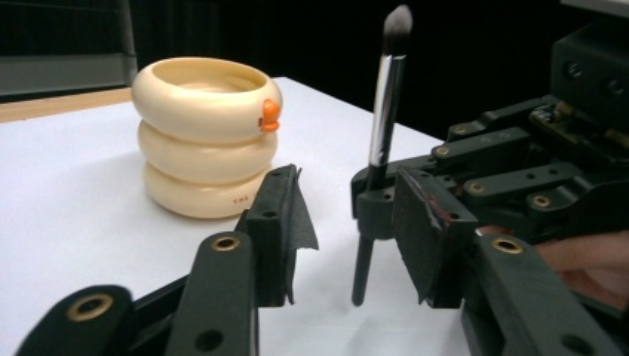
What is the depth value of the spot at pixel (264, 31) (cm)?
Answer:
123.0
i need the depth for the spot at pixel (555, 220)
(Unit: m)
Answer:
0.125
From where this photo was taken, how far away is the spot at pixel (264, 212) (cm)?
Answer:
7.9
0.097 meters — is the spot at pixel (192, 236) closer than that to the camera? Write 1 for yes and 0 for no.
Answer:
0
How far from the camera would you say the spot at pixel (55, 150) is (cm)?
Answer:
28.8
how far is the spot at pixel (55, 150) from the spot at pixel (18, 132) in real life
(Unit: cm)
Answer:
5.1
